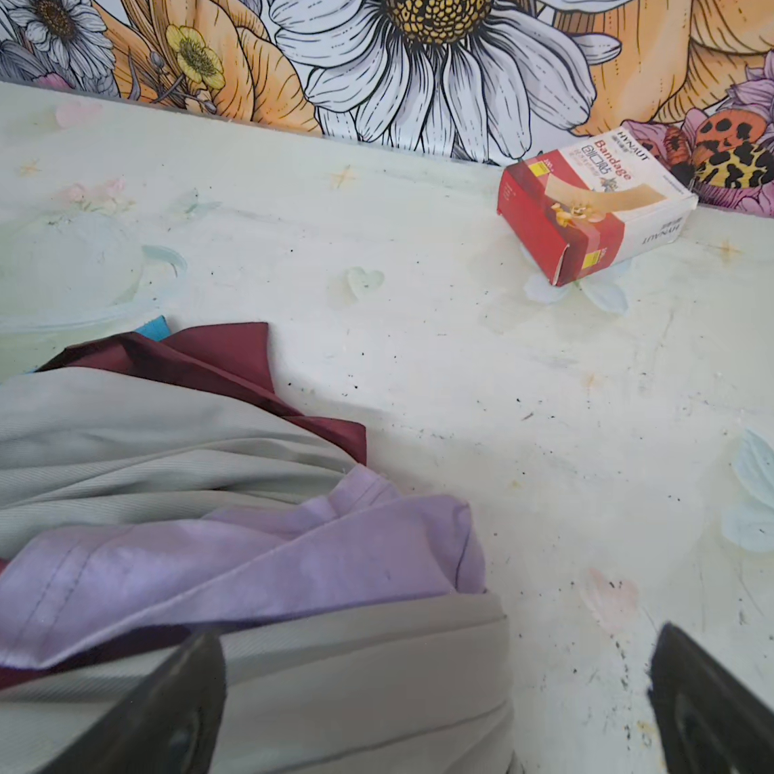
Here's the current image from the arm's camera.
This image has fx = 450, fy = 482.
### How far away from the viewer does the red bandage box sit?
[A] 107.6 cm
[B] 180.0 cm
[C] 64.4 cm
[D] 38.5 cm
D

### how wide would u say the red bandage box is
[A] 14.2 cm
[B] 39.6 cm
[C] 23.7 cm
A

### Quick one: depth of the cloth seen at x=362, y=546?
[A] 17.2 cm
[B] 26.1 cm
A

